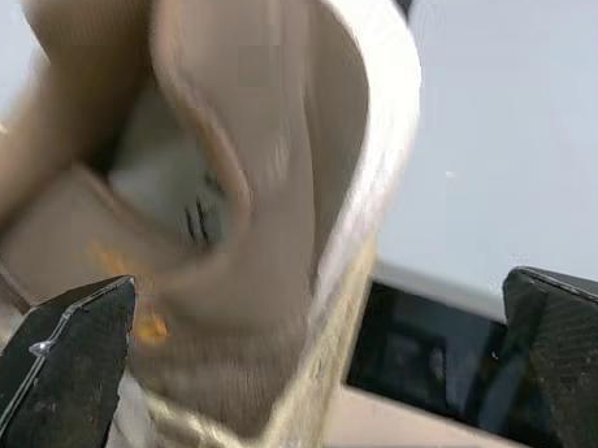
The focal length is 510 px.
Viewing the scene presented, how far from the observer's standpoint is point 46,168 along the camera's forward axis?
0.119 metres

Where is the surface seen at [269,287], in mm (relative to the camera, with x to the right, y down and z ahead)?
(-7, 14, 112)

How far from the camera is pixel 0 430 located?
5.5 cm

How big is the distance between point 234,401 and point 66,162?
0.233 feet

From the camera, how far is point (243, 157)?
0.314 feet

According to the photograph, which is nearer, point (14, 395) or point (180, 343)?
point (14, 395)

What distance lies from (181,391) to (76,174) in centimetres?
5.9

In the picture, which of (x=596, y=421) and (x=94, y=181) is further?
(x=94, y=181)

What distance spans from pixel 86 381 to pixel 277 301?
48mm

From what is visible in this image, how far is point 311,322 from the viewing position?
0.122 m

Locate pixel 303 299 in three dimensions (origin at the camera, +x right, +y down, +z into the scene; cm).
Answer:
(0.1, 1.8, 11.8)

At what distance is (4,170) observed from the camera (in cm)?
11.3

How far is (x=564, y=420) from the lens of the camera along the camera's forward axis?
0.082 meters

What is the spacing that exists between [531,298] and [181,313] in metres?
0.073

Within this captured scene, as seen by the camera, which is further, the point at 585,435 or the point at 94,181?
the point at 94,181

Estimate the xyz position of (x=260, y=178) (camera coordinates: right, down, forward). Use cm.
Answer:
(-0.8, -0.9, 10.0)

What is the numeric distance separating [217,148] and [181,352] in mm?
54

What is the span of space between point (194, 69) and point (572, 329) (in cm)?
7.4

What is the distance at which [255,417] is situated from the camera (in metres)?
0.121

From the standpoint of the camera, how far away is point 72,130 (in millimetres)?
119

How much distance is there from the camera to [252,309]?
0.371 ft
